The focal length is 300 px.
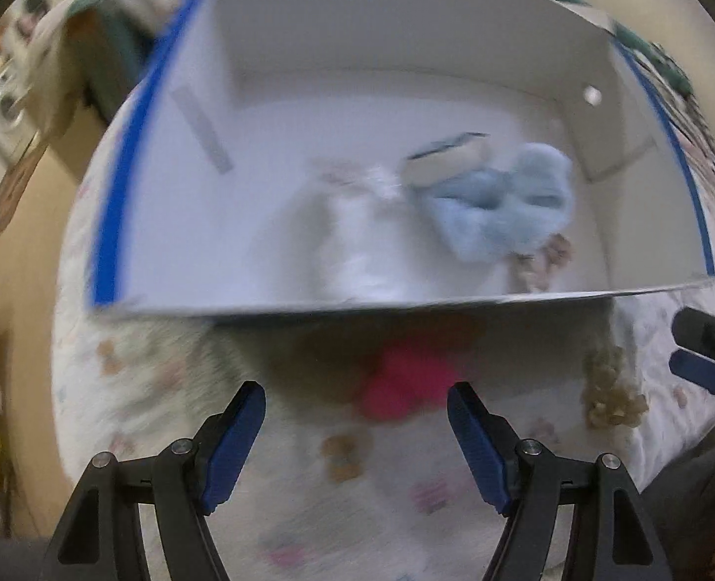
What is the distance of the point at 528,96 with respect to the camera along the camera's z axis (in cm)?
23.2

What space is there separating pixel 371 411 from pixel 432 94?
253 millimetres

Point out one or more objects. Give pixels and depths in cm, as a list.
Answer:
- cream scrunchie (612, 388): 16.5 cm
- light blue fluffy scrunchie (508, 210): 16.0 cm

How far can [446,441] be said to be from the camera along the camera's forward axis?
0.156m

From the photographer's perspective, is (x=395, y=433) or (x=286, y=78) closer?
(x=395, y=433)

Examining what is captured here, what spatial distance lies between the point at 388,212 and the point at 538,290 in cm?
12.1

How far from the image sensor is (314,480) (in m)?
0.143

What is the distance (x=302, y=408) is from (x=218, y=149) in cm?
17.2

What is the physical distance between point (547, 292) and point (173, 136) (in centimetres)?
25.4

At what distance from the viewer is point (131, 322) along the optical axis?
16.7cm

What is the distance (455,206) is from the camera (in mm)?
174

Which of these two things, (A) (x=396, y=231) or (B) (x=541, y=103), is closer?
(A) (x=396, y=231)

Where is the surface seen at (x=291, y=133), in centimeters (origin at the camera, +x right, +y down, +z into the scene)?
(-5.0, -11.9, 20.6)

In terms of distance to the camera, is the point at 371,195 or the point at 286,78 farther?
the point at 286,78

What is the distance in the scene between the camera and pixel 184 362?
16.1 centimetres

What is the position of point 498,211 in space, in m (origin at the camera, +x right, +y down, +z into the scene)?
(0.085, -0.049, 0.166)

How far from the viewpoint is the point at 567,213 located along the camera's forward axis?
143 millimetres

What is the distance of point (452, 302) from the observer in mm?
75
